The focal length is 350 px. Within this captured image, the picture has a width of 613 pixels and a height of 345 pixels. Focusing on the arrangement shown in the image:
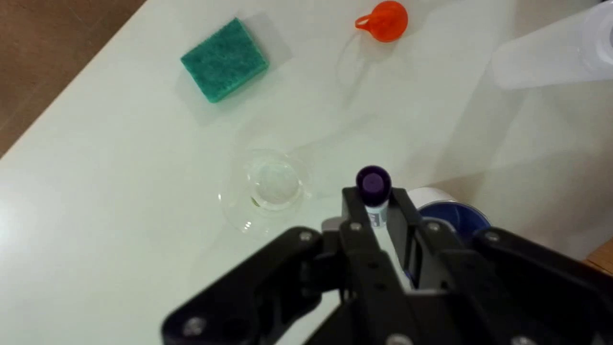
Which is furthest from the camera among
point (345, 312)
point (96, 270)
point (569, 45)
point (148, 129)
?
point (96, 270)

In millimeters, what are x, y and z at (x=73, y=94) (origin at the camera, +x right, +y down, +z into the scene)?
(-284, -96, 424)

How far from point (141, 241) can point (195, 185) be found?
4.13 inches

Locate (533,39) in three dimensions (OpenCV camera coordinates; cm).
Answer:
(20.3, -12.3, 32.0)

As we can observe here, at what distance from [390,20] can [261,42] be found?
14.5 centimetres

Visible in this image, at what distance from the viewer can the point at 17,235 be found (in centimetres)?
45.9

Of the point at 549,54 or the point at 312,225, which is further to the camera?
the point at 312,225

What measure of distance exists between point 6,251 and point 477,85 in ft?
2.057

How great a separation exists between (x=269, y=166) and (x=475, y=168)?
9.55 inches

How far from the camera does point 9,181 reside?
0.448 meters

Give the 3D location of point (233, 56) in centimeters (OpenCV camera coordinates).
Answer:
(-8.5, -13.1, 39.2)

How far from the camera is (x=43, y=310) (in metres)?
0.474

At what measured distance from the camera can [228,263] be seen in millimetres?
447

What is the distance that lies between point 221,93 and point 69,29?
46.13 inches

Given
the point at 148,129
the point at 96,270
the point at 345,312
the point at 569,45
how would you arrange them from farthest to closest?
the point at 96,270
the point at 148,129
the point at 569,45
the point at 345,312

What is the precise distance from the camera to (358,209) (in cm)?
14.5

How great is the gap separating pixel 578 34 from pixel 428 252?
24.8 centimetres

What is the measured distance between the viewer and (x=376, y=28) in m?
0.385

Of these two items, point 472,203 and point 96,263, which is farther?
point 96,263

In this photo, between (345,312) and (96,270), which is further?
(96,270)

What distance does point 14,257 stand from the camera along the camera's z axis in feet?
1.523

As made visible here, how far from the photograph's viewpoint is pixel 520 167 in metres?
0.409

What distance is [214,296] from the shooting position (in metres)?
0.092
